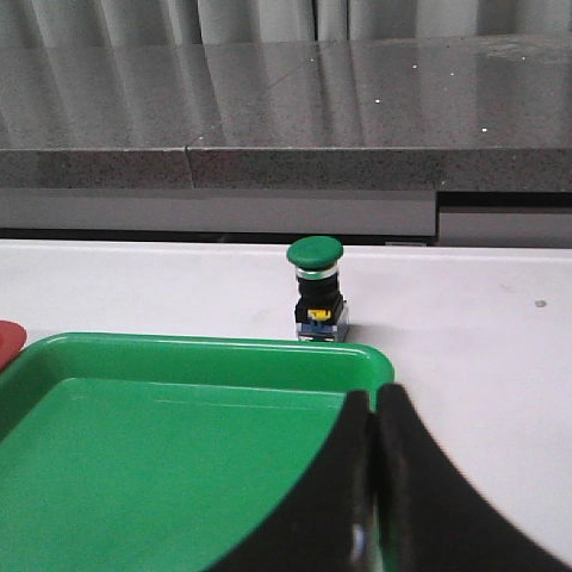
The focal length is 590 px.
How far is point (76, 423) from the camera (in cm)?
36.7
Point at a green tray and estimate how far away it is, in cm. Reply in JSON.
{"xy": [147, 449], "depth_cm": 34.5}
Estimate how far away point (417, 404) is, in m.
0.367
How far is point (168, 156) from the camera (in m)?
0.534
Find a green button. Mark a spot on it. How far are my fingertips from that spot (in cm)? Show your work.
Where the fingertips would meet: pixel (384, 433), depth ≈ 11.7 cm
Green button: pixel (314, 253), depth ≈ 38.7 cm
Forward = object depth - fingertip depth = 38.7 - 11.7 = 27.0 cm
Right of the fingertips ≈ -4.0 cm
Down from the fingertips ≈ -4.4 cm
Total distance = √(forward² + right² + down²) = √(27.0² + (-4.0)² + (-4.4)²) = 27.6 cm
